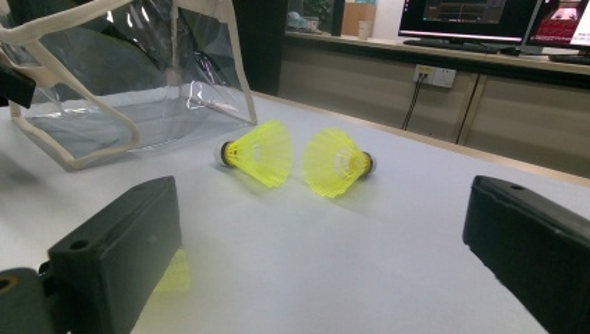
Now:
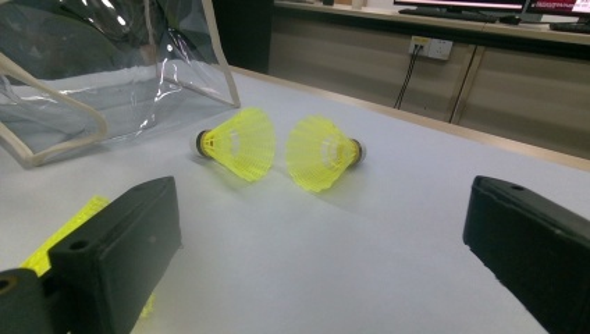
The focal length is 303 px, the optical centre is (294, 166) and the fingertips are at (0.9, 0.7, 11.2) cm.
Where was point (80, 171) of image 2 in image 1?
[114, 175]
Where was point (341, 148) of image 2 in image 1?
[353, 159]
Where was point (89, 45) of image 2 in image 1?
[132, 64]
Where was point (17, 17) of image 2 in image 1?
[78, 39]
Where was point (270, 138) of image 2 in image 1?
[288, 149]
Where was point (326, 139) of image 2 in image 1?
[339, 151]
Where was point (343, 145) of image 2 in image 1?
[355, 156]
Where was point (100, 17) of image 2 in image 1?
[144, 38]
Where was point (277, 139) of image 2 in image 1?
[294, 151]
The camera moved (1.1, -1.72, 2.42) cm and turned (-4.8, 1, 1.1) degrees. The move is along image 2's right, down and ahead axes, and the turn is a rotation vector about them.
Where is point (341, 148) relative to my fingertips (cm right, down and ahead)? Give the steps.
Match in image 1: (353, 159)
Lens distortion: small
Without the rotation = (353, 159) rotated by (4.8, -1, -1.1) degrees = (347, 132)
Disparity in y = 132 − 148 = -16 px
Pixels from centre = 132 − 166 = -34 px
Depth = (focal length × move down − pixels from centre × move ahead) ÷ disparity = (303 × (-1.72) − (-34) × 2.42) ÷ (-16) = (-521.16 − (-82.28)) ÷ (-16) = -438.88 ÷ (-16) = 27.4 cm
Right of the camera = (x − centre x) × depth ÷ focal length = (341 − 294) × 27.4 ÷ 303 = 4.3 cm
Down from the camera = (y − centre y) × depth ÷ focal length = (148 − 166) × 27.4 ÷ 303 = -1.6 cm
Offset = (right, down, depth) − fingertips = (4.3, -1.6, 27.4) − (0.9, 0.7, 11.2) = (3.4, -2.3, 16.2) cm
Between the fingers? no
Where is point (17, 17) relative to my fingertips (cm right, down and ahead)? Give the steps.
Match in image 1: (78, 39)
Lens distortion: small
Without the rotation = (78, 39) rotated by (4.8, -1, -1.1) degrees = (58, 11)
Disparity in x = 58 − 17 = 41 px
Pixels from centre = 58 − 294 = -236 px
Depth = (focal length × move right − pixels from centre × move ahead) ÷ disparity = (303 × 1.1 − (-236) × 2.42) ÷ 41 = (333.3 − (-571.12)) ÷ 41 = 904.42 ÷ 41 = 22.1 cm
Right of the camera = (x − centre x) × depth ÷ focal length = (17 − 294) × 22.1 ÷ 303 = -20.2 cm
Down from the camera = (y − centre y) × depth ÷ focal length = (17 − 166) × 22.1 ÷ 303 = -10.9 cm
Offset = (right, down, depth) − fingertips = (-20.2, -10.9, 22.1) − (0.9, 0.7, 11.2) = (-21.1, -11.6, 10.9) cm
Between the fingers? no
